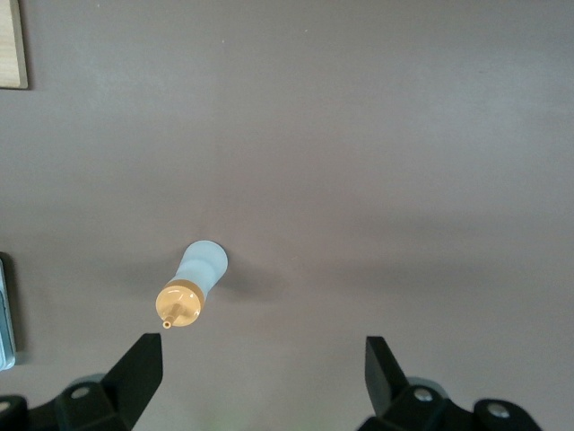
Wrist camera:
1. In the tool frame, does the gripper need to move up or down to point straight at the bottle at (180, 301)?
down
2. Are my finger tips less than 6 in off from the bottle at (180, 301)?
no
